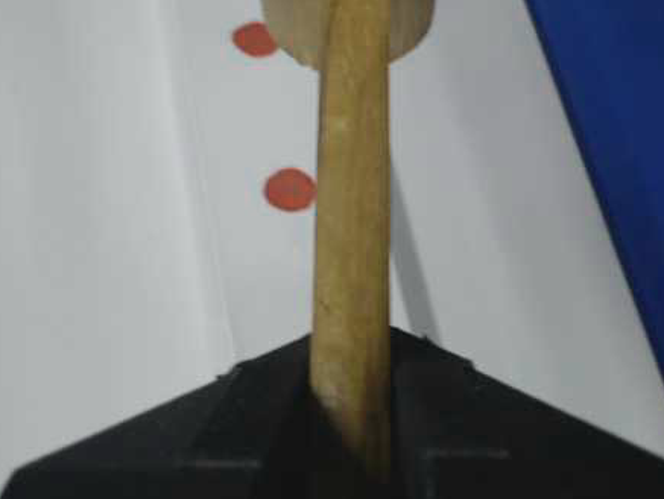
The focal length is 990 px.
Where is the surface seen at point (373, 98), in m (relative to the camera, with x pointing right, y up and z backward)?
(0.006, 0.020, -0.135)

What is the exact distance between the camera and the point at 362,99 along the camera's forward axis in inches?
5.29

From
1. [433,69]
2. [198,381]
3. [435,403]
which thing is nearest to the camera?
[435,403]

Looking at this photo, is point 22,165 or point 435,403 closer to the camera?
point 435,403

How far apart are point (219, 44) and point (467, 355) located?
0.14 metres

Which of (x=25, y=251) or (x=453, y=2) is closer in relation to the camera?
(x=25, y=251)

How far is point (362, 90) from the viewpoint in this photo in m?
0.14

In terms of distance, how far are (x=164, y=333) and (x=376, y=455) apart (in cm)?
20.5

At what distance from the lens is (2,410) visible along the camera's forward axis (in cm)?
30.1

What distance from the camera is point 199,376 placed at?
0.31m

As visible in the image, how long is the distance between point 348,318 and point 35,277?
0.22 meters

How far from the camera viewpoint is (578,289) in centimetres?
34.1

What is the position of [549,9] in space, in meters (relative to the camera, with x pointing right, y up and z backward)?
(0.088, 0.096, -0.402)

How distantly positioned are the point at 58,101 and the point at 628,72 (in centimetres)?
21.7

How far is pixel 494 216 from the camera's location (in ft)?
1.16

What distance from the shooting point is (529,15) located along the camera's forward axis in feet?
1.33

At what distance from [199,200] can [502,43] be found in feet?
0.45

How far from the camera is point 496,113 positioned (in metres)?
0.37

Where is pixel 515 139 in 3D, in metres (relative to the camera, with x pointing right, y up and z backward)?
(0.069, 0.041, -0.369)

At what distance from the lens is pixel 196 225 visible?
338 millimetres

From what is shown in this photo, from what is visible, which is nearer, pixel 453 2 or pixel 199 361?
pixel 199 361

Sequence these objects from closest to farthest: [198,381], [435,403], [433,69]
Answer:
[435,403]
[198,381]
[433,69]

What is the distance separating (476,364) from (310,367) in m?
0.21
